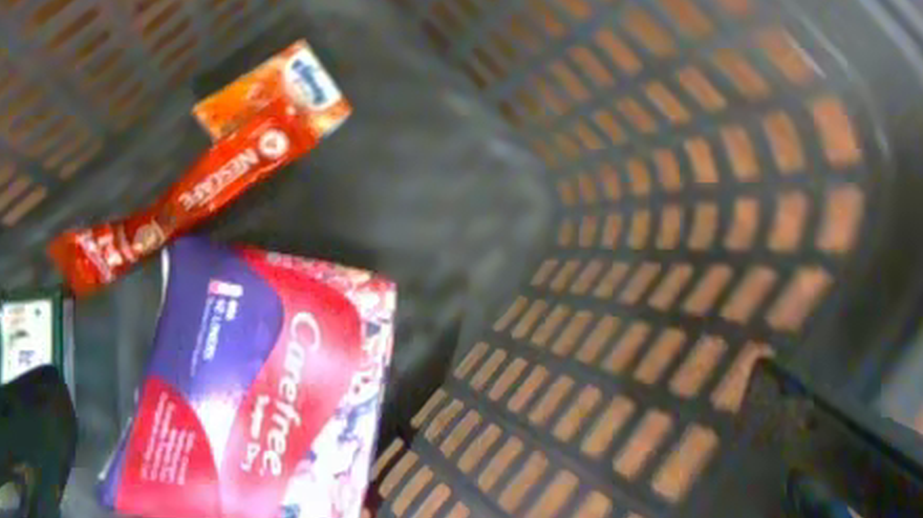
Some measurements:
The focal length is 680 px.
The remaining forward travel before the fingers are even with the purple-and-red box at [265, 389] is 6.9 inches.
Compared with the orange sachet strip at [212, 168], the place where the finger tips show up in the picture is lower.
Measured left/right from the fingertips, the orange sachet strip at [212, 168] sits 4.2 inches to the left.
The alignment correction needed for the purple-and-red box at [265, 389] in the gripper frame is 2.8 inches to the left and 6.8 inches down.
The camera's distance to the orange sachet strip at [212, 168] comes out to 14.5 inches.
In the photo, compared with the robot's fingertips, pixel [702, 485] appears lower.
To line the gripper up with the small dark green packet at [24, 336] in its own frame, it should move 7.7 inches to the left and 6.2 inches down.
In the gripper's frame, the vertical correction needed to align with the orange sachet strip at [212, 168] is 3.7 inches down.
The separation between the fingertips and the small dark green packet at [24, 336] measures 12.5 inches.
